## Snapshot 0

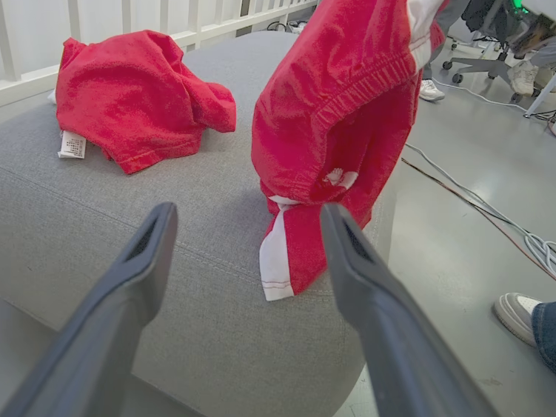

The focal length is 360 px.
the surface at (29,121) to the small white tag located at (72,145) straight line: 11.1cm
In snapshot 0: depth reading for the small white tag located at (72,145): 37.8cm
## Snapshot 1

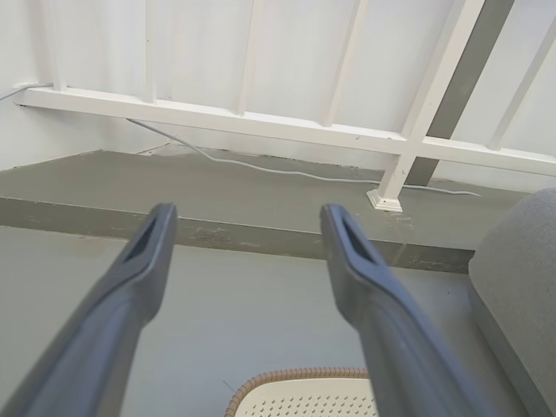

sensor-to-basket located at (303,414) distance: 48.7cm
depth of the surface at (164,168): 88.0cm
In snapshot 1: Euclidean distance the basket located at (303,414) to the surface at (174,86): 82.6cm
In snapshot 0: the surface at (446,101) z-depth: 225.8cm
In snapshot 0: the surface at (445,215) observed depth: 114.8cm
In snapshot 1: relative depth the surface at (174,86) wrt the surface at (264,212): 13.4cm
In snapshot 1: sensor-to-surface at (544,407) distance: 54.1cm
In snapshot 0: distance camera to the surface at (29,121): 42.5cm
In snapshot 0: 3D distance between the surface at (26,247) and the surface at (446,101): 238.8cm
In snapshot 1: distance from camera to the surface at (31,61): 65.8cm
